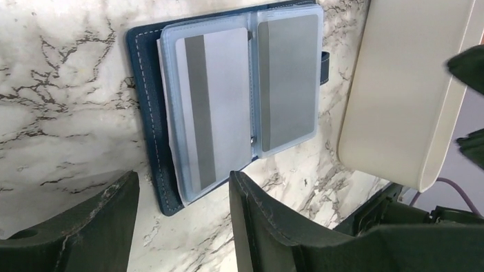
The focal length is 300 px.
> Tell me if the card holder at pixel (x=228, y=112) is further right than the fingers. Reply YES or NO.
YES
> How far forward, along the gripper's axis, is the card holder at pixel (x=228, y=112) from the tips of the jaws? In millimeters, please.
43 millimetres
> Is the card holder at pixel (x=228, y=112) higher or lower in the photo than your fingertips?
higher
